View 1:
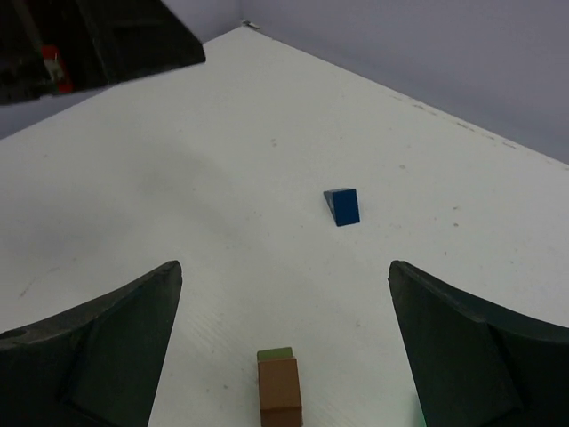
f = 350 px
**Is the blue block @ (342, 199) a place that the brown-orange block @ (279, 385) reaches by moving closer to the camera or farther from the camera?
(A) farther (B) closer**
A

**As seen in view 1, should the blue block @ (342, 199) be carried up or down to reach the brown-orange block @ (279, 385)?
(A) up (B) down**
B

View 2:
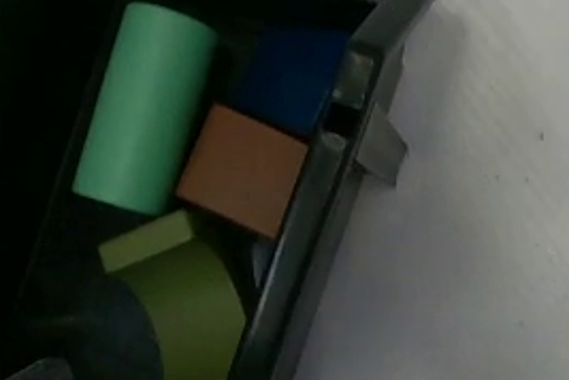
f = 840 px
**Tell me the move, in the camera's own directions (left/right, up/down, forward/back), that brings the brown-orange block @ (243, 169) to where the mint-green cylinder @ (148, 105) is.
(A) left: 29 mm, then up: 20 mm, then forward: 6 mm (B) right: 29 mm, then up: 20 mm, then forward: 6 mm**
A

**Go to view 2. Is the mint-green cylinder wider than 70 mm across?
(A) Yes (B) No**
B

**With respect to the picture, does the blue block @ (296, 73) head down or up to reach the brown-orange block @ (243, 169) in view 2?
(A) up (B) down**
B

